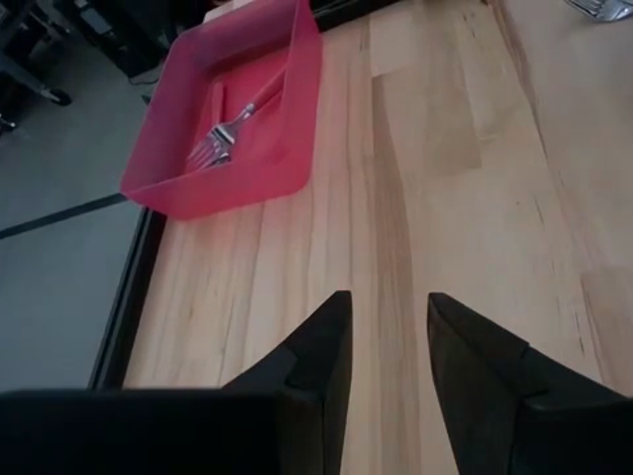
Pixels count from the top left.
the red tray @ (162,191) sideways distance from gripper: 0.200 meters left
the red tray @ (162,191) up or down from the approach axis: down
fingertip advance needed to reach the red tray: 0.300 meters
